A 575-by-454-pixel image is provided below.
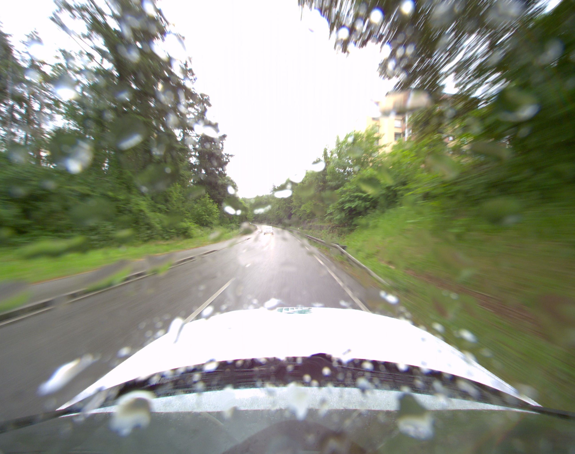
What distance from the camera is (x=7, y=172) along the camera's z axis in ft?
38.0

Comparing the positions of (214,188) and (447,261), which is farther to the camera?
(214,188)

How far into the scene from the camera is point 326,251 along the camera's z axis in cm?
1263

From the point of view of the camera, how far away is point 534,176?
16.8 ft

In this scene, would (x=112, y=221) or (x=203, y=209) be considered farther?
(x=203, y=209)

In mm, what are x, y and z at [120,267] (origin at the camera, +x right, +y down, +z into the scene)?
(-6216, 1505, 7810)

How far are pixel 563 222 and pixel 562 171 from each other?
133cm

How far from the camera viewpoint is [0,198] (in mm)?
10198

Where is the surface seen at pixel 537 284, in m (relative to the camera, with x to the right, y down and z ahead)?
(4.31, 1.02, 3.77)

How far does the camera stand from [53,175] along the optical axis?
1213 cm

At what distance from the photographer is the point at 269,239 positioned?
2809 cm

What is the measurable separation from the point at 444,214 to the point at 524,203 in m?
2.72

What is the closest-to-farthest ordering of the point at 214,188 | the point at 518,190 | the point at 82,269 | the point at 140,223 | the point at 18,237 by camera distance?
the point at 518,190 < the point at 82,269 < the point at 18,237 < the point at 140,223 < the point at 214,188

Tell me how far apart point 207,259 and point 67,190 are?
9.43 metres

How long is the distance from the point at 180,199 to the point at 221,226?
16181 mm

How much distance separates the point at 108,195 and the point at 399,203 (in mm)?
19500

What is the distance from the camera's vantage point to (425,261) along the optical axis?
640cm

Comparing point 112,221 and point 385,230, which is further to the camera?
point 112,221

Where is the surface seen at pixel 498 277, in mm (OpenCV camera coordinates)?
(4256, 1055, 4420)

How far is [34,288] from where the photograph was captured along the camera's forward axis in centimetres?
516

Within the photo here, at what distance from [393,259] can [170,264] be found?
891 centimetres

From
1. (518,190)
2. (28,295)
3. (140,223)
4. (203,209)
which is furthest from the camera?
(203,209)

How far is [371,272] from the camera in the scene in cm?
588
